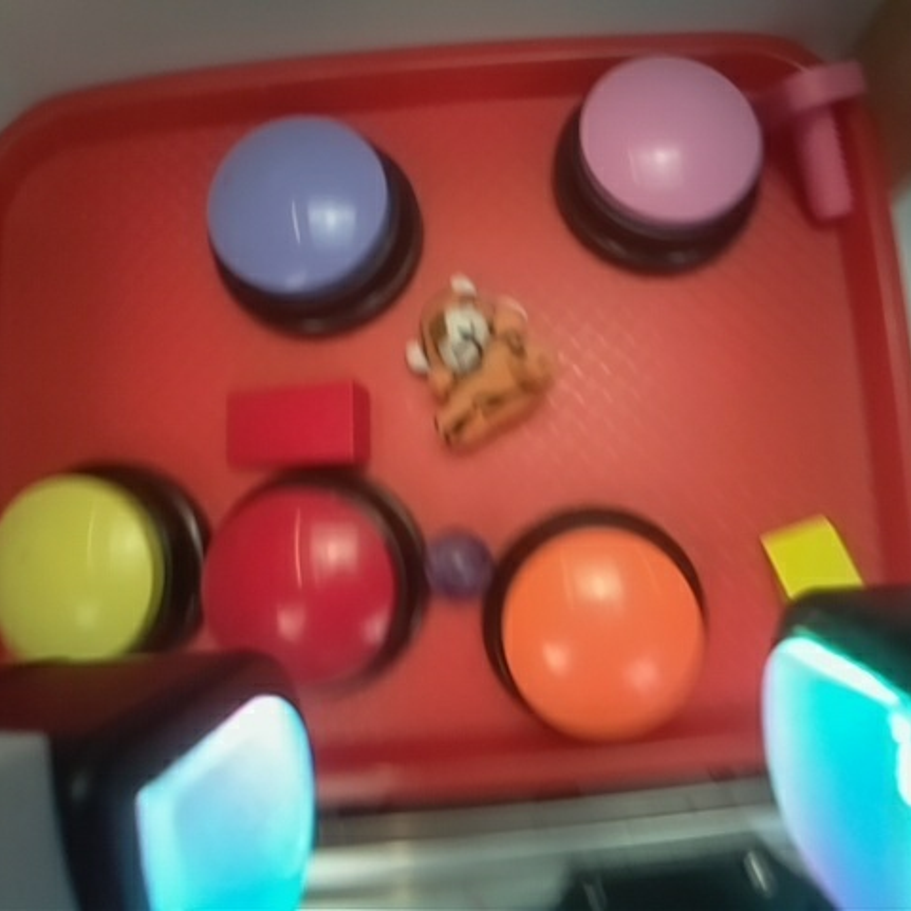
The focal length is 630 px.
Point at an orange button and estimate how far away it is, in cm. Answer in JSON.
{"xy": [600, 612], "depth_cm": 21.3}
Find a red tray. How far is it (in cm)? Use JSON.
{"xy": [731, 403], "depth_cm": 25.4}
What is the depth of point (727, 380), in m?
0.255
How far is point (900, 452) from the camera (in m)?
0.246
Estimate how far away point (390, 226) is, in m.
0.233
